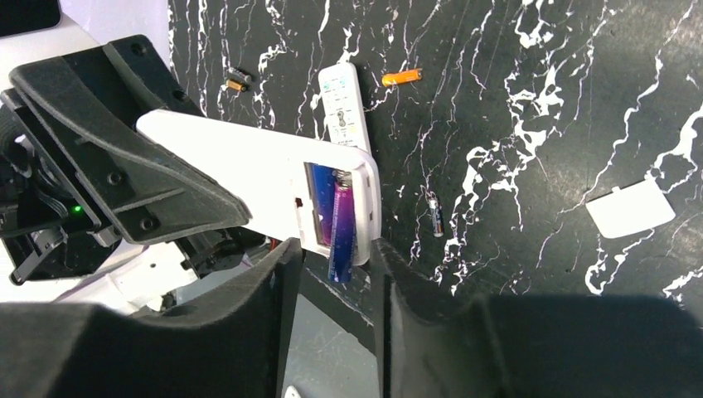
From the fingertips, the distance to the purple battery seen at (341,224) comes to 1.1cm.
